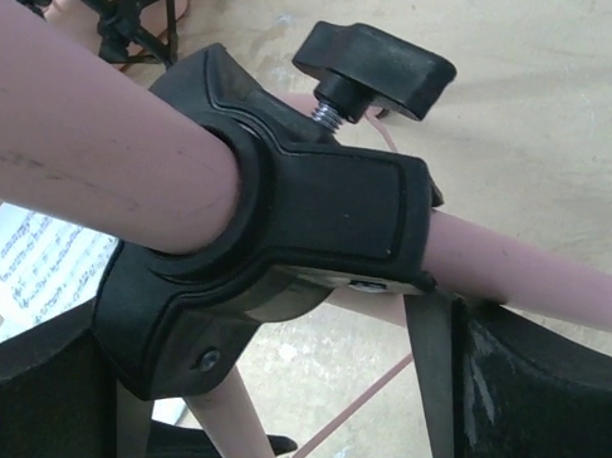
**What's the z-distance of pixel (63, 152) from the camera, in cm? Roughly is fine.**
7cm

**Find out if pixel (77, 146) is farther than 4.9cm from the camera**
Yes

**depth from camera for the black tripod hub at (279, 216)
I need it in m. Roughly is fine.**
0.09m

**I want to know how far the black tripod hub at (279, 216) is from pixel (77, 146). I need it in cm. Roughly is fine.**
3cm

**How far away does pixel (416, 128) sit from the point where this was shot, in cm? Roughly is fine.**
38cm

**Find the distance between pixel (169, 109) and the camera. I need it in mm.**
86mm

